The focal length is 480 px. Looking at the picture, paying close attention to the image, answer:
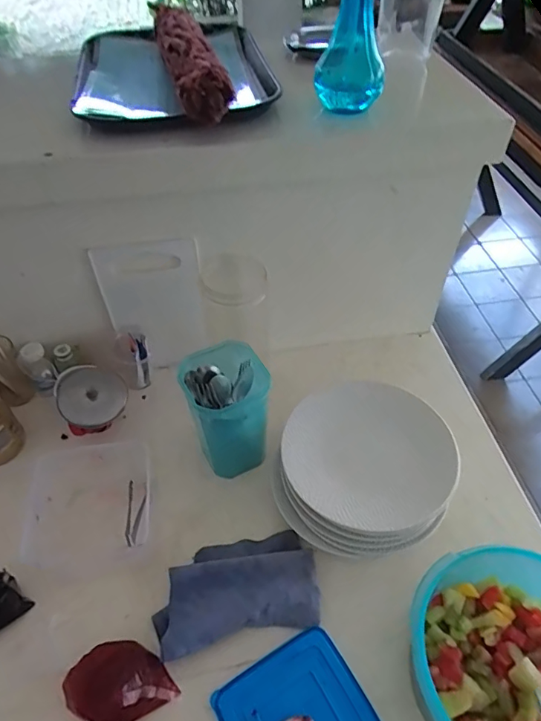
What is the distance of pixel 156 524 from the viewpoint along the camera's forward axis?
637 millimetres

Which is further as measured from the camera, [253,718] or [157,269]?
[157,269]

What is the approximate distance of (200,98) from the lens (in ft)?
1.651

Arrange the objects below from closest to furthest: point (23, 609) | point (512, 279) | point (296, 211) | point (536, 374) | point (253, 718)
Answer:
point (253, 718) < point (23, 609) < point (296, 211) < point (536, 374) < point (512, 279)

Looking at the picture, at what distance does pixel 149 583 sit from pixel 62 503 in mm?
152

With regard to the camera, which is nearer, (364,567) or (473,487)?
(364,567)

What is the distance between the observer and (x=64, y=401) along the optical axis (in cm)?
68.0

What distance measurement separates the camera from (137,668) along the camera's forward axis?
485 mm

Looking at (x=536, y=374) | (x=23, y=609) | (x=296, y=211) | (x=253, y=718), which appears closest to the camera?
(x=253, y=718)

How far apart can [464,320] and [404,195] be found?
5.362ft

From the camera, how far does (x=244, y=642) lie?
0.534 m

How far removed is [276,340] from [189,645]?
0.458 metres

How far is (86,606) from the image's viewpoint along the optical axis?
0.562 meters

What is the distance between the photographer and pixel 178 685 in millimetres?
510

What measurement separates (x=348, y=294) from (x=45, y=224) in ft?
1.477

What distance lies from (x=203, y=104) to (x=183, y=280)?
0.249 metres

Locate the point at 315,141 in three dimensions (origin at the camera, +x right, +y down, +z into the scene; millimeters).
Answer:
(56, -274, 602)

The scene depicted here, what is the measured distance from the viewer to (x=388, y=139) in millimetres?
618

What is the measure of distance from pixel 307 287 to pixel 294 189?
0.535 feet

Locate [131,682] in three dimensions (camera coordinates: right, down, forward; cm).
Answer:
(-13.6, 31.4, 46.9)

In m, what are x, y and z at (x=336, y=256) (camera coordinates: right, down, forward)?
(0.100, -0.157, 0.729)

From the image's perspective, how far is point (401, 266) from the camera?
764 mm

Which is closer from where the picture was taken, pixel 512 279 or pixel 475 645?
pixel 475 645
